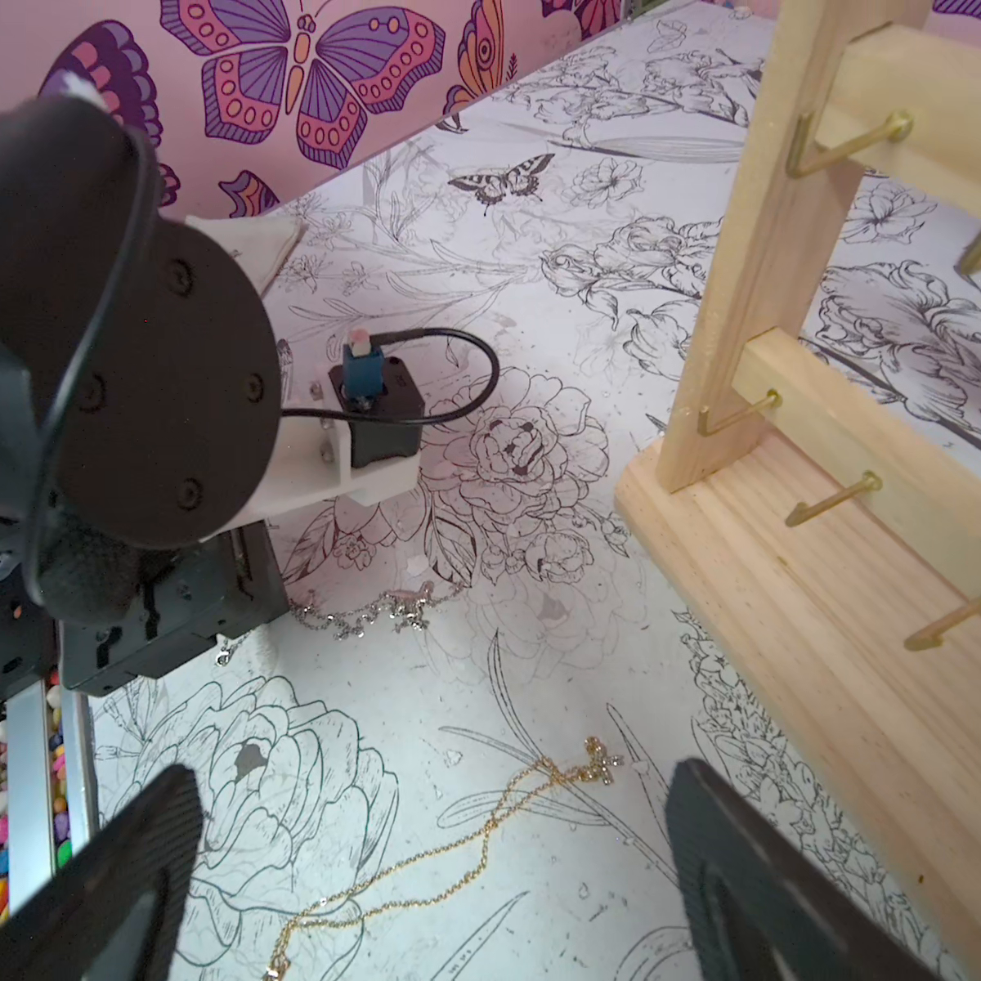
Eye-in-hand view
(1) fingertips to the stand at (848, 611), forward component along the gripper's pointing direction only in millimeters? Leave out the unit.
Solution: 114
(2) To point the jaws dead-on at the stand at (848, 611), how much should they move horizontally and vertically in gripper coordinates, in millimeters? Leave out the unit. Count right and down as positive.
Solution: +166, +55
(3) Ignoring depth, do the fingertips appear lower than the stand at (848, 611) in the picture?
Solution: yes
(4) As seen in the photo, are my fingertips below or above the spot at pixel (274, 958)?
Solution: above
